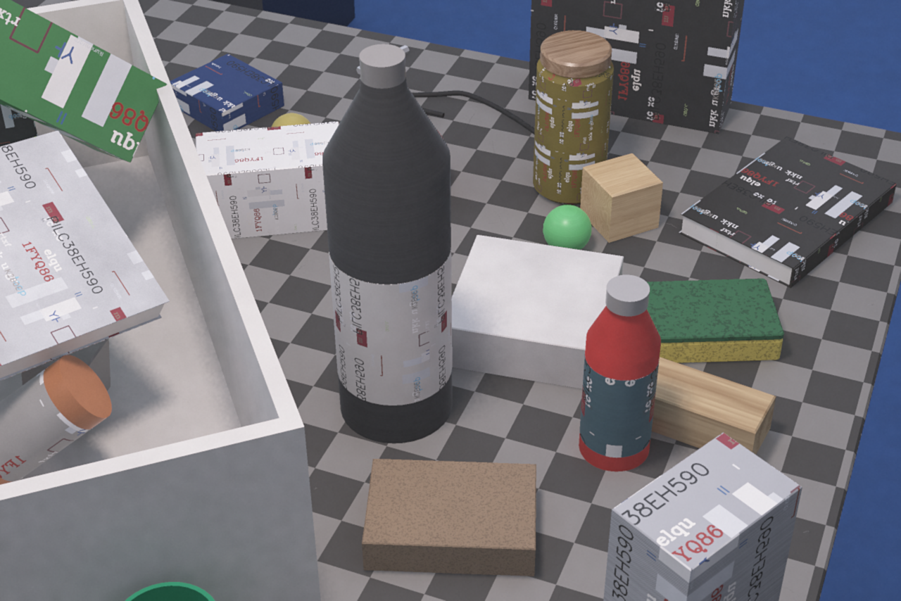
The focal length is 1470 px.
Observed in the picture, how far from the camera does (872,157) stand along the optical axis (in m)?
1.419

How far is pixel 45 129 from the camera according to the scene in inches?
54.01

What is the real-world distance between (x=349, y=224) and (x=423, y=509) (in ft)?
0.676

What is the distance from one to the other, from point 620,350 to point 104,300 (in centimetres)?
36.8

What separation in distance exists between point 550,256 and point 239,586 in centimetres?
41.6

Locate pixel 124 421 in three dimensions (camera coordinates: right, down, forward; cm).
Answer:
(-25.2, 9.3, 113.8)

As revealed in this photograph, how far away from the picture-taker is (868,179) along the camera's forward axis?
1354 mm

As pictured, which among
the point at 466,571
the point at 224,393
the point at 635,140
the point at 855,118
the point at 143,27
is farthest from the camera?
the point at 855,118

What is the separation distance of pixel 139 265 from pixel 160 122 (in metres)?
0.200

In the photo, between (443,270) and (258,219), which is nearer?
(443,270)

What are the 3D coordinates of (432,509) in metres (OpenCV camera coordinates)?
(-0.013, 0.147, 1.029)

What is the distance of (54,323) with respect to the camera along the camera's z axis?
1.022 m

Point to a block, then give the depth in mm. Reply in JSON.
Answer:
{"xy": [709, 407], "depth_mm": 1097}

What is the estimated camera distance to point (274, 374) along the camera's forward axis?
92.9 centimetres

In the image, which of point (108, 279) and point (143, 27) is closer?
point (108, 279)

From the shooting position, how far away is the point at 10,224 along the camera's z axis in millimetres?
1050

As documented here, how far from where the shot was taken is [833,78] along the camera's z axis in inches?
125.44

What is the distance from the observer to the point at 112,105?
118.2 cm
